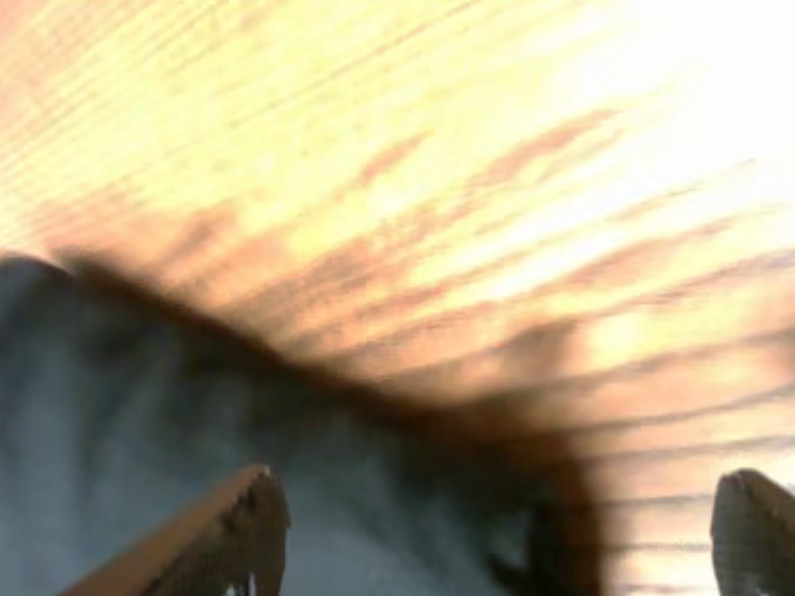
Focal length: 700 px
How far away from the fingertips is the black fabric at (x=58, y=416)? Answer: 16.1 centimetres
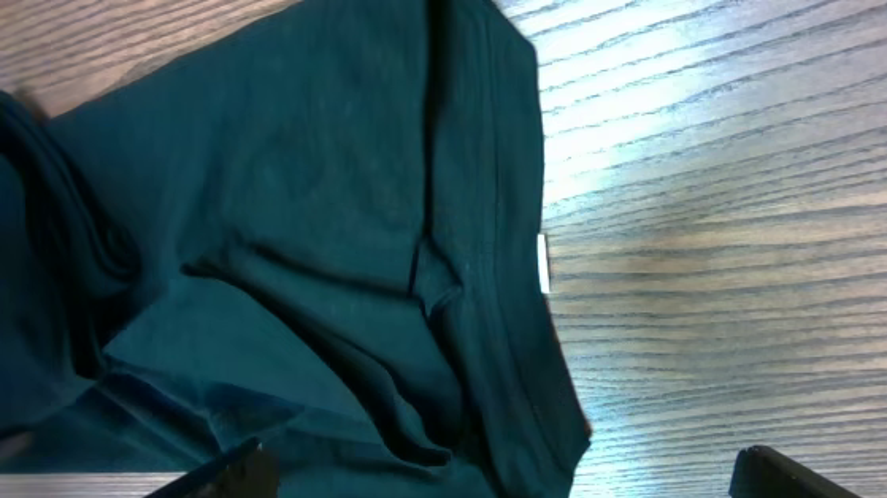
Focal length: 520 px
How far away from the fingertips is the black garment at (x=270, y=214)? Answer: 19.9 centimetres
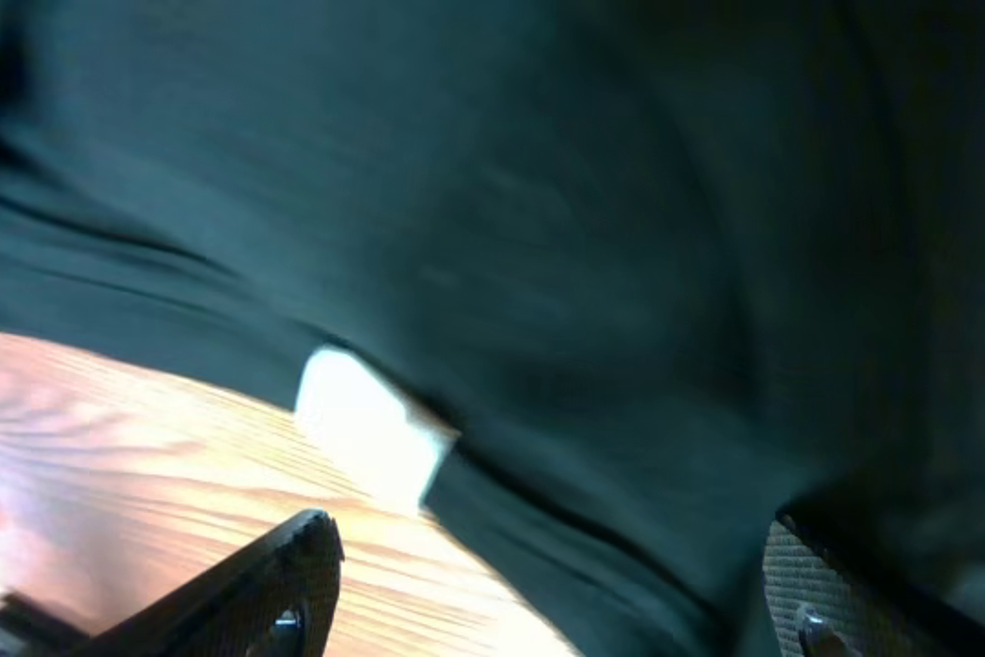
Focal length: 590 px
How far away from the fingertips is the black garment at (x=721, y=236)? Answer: 6.7 centimetres
